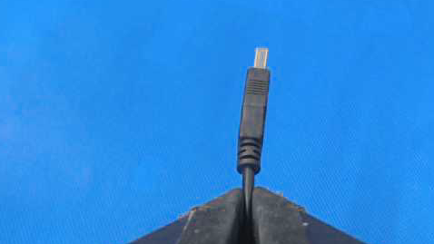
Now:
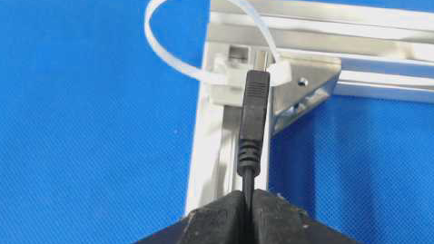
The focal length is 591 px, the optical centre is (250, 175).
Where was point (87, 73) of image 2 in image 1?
[408, 44]
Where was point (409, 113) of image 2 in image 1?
out of view
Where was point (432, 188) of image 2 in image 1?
out of view
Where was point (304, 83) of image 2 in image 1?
out of view
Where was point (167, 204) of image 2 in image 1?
out of view
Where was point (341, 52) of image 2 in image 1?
out of view
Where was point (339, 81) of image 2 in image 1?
out of view
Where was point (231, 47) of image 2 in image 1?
out of view
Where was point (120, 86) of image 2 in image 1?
out of view
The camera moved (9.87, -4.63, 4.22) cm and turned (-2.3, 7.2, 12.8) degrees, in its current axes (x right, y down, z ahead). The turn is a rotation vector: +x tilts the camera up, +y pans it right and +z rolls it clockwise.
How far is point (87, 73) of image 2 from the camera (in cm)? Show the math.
Same point in image 1: (408, 44)
Lens distortion: small
Without the rotation = (408, 44) rotated by (2.3, -7.2, -12.8) degrees = (298, -1)
Parallax in x = 298 - 87 = 211 px
Pixels from centre = 298 - 250 = 48 px
Depth = (focal length · move right - pixels from centre · move ahead) / parallax = (591 · 9.87 - 48 · 4.22) / 211 = (5833.17 - 202.56) / 211 = 5630.61 / 211 = 26.7 cm
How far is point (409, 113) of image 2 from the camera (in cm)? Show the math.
Same point in image 1: out of view, so can't triangulate
Depth by eye ≈ 27.0 cm
